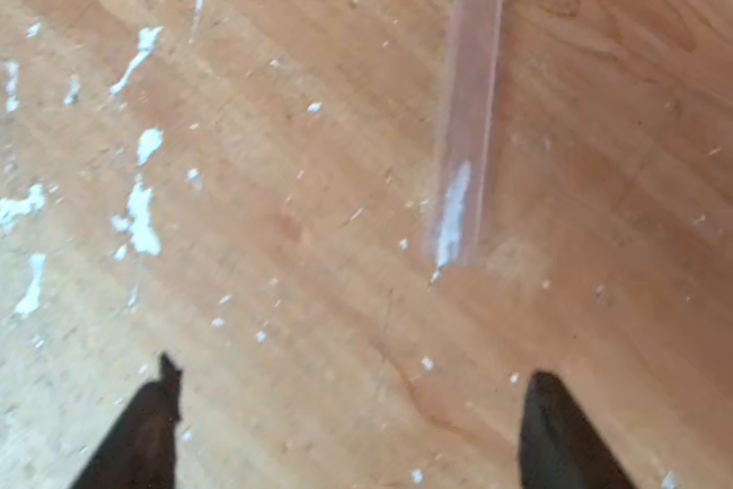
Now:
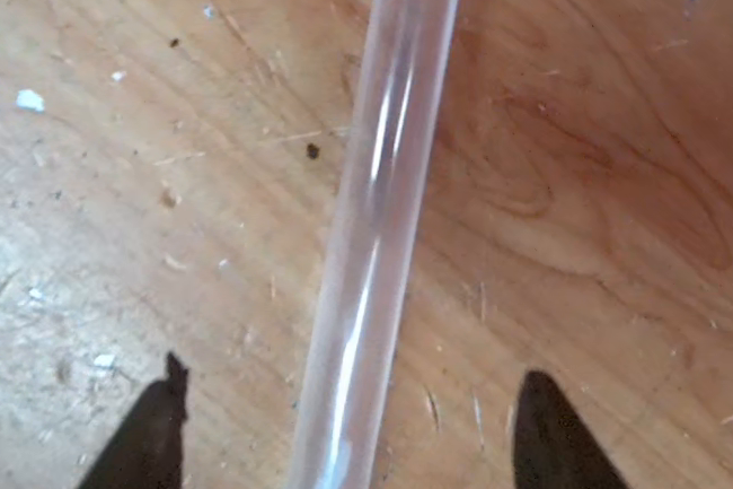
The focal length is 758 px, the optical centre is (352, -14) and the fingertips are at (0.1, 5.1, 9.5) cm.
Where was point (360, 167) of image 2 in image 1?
out of view
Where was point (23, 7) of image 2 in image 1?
out of view
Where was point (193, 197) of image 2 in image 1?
[367, 3]
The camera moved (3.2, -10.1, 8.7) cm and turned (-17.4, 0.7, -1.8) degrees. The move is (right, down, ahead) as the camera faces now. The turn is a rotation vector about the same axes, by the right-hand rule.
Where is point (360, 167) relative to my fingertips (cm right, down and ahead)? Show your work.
Match in image 1: out of view, so can't triangulate
Depth: about 13.9 cm
Right of the camera: about 0.1 cm
Down from the camera: about 3.1 cm
From the fingertips = (right, down, depth) - fingertips = (0.1, 3.1, 13.9) - (0.1, 5.1, 9.5) = (0.0, -2.0, 4.4) cm
Is that point where the fingertips would close? no
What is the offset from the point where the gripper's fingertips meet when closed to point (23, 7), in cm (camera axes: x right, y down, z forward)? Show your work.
Match in image 1: out of view, so can't triangulate
Depth: about 13.2 cm
Right of the camera = (x - centre x) * depth / focal length = (23 - 352) * 13.2 / 758 = -5.7 cm
Down from the camera = (y - centre y) * depth / focal length = (7 - (-14)) * 13.2 / 758 = 0.4 cm
From the fingertips = (right, down, depth) - fingertips = (-5.7, 0.4, 13.2) - (0.1, 5.1, 9.5) = (-5.8, -4.7, 3.7) cm
Is that point where the fingertips would close? no
